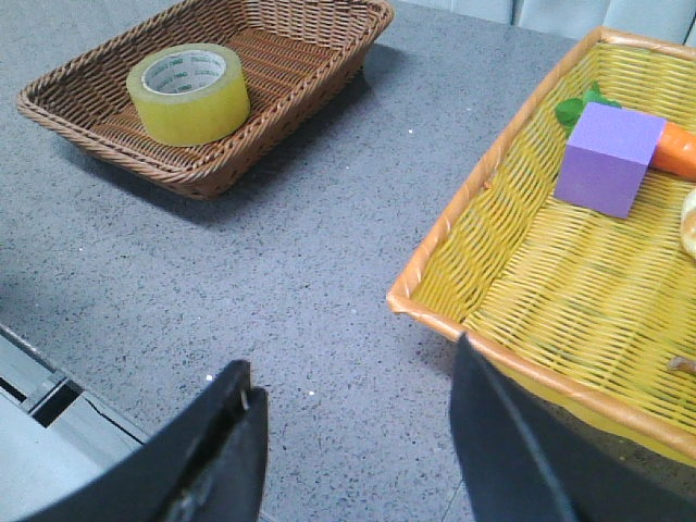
(1) Toward the tape: must the yellow basket seen at (573, 298) shift left or right in the frame?
Solution: left
(2) To reach the tape, which way would the purple block seen at (612, 141) need to slide across the image, right or left?
Solution: left
(3) Would the gripper's fingertips stop short of the yellow basket seen at (573, 298) on a forward move of 0.2 m?
Solution: yes
(4) Is the end effector offset to the right relative to the carrot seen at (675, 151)?
Solution: no
